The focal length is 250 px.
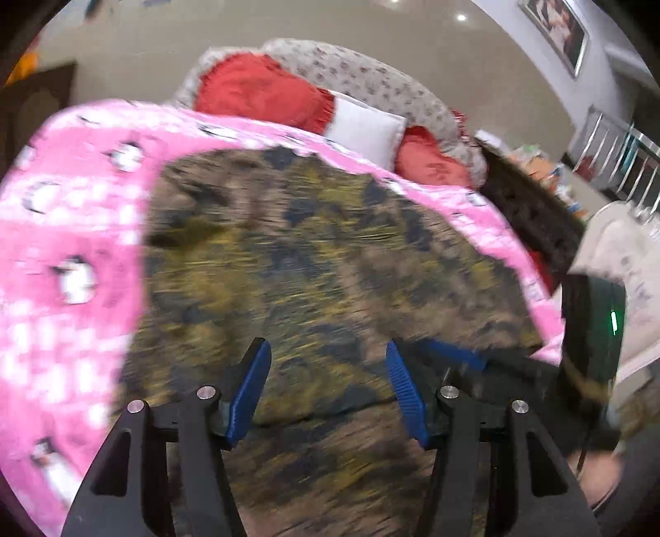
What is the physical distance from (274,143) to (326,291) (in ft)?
0.68

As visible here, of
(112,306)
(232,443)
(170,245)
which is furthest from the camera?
(170,245)

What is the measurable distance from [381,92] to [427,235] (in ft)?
2.53

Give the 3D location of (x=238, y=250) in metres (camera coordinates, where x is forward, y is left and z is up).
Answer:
(0.184, 0.070, 0.021)

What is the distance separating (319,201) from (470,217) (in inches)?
16.06

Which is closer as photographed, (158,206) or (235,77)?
(158,206)

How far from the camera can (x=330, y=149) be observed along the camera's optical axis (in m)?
0.39

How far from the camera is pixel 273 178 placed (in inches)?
9.25

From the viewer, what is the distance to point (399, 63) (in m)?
0.88

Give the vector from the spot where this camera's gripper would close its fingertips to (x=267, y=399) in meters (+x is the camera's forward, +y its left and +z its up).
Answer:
(0.000, 0.036, -0.035)

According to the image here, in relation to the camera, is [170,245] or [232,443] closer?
[232,443]

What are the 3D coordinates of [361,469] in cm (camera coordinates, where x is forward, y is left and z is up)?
(11.4, -1.8, -11.0)

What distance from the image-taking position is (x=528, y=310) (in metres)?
0.29

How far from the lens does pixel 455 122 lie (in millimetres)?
883

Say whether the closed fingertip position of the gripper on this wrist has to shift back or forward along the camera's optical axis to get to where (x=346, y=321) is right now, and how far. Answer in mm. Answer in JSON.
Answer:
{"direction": "forward", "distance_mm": 55}

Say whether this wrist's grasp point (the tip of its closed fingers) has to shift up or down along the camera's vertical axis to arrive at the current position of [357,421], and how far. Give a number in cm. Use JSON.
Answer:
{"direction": "down", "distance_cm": 5.6}

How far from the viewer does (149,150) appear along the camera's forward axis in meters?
0.19

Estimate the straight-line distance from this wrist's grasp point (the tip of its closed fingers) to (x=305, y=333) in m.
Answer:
0.04

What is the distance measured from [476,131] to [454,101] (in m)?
0.27

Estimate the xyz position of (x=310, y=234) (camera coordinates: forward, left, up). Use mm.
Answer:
(223, 17, 38)

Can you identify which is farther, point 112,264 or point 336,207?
point 336,207

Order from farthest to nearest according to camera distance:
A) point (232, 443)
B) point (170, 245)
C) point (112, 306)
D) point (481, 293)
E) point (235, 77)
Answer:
1. point (235, 77)
2. point (481, 293)
3. point (170, 245)
4. point (112, 306)
5. point (232, 443)

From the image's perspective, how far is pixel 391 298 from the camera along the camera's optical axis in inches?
8.45

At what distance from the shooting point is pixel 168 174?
0.598ft

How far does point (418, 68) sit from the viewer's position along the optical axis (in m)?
0.90

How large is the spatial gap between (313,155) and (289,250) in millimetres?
132

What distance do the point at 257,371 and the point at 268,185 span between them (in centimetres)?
19.2
